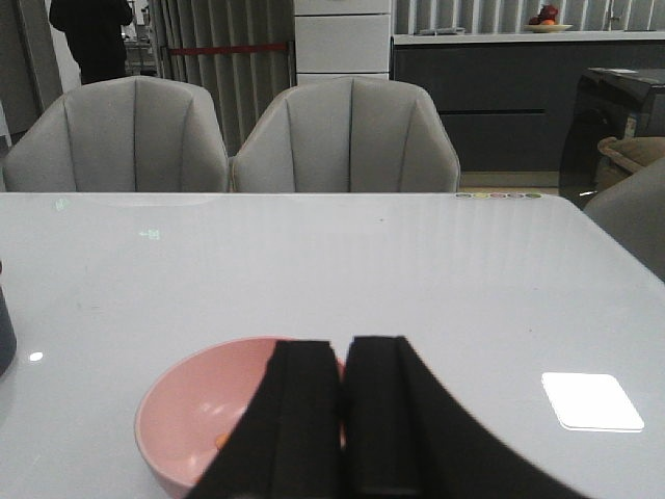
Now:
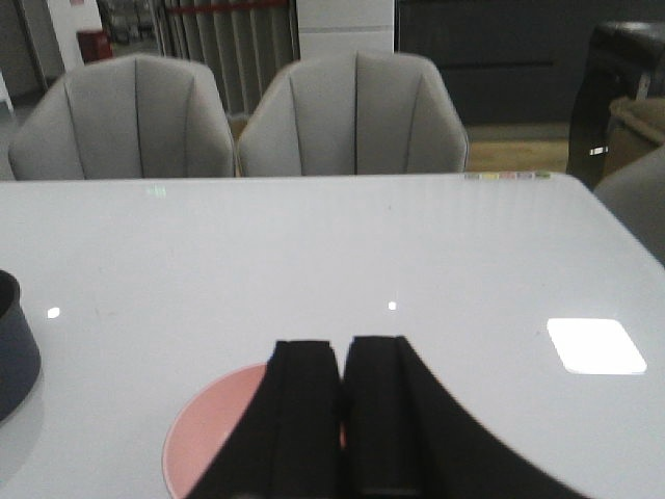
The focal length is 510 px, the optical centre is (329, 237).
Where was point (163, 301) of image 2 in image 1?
[149, 297]
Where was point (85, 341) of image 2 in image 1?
[65, 331]
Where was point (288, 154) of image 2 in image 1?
[282, 175]
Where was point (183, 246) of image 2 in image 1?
[172, 249]
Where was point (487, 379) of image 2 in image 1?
[480, 372]
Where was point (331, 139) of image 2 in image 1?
[326, 163]
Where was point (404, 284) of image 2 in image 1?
[396, 286]
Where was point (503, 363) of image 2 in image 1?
[496, 357]
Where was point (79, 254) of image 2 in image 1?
[66, 254]
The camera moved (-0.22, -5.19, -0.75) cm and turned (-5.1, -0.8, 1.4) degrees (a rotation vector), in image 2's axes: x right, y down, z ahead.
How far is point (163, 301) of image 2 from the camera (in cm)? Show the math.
Match in image 1: (149, 297)
Lens distortion: small
Without the rotation = (149, 297) rotated by (5.1, 0.8, -1.4) degrees = (159, 255)
Parallax in y = 255 − 301 = -46 px
Pixels from centre = 255 − 237 = 18 px
Depth = (focal length × move down − pixels from centre × move ahead) ÷ parallax = (510 × (-5.19) − 18 × (-0.75)) ÷ (-46) = (-2646.9 − (-13.5)) ÷ (-46) = -2633.4 ÷ (-46) = 57.2 cm
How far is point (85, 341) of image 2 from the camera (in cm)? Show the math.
Match in image 1: (65, 331)
Lens distortion: small
Without the rotation = (65, 331) rotated by (5.1, 0.8, -1.4) degrees = (79, 290)
Parallax in y = 290 − 341 = -51 px
Pixels from centre = 290 − 237 = 53 px
Depth = (focal length × move down − pixels from centre × move ahead) ÷ parallax = (510 × (-5.19) − 53 × (-0.75)) ÷ (-51) = (-2646.9 − (-39.75)) ÷ (-51) = -2607.15 ÷ (-51) = 51.1 cm
